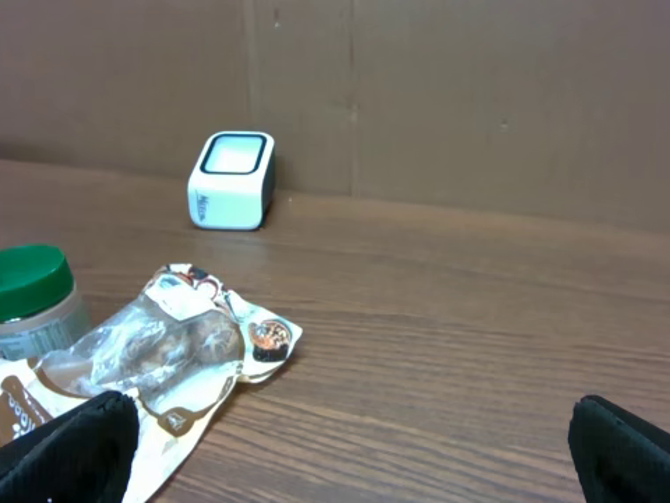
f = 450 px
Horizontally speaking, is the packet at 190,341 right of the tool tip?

No

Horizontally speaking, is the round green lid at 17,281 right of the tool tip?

No

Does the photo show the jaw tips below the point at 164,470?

No

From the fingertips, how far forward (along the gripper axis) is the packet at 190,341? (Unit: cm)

About 19.5 cm

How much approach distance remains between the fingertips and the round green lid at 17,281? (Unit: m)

About 0.190 m

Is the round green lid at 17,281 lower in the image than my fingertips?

No

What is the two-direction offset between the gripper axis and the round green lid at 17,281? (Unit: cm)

Left by 22.7 cm; down by 7.3 cm

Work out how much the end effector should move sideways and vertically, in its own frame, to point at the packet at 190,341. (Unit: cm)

Left by 12.0 cm; down by 12.4 cm

